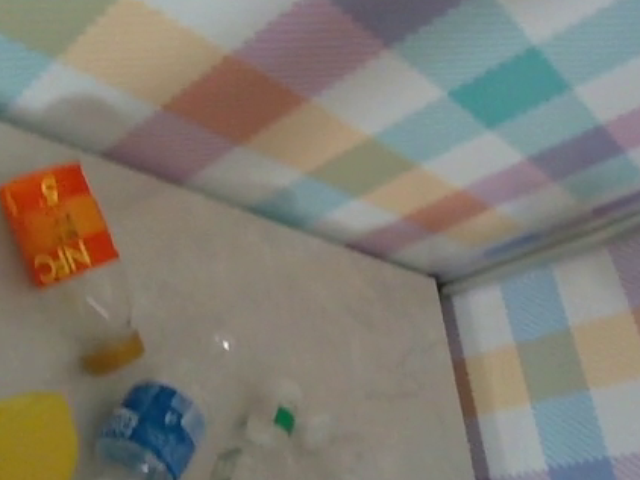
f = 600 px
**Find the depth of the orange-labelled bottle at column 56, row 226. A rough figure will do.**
I'd estimate 42cm.

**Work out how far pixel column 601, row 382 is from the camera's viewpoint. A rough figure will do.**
It's about 80cm away.

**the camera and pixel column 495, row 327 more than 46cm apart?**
Yes

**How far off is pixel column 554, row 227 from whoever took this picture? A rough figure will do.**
Estimated at 84cm.

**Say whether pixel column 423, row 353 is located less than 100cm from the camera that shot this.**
Yes

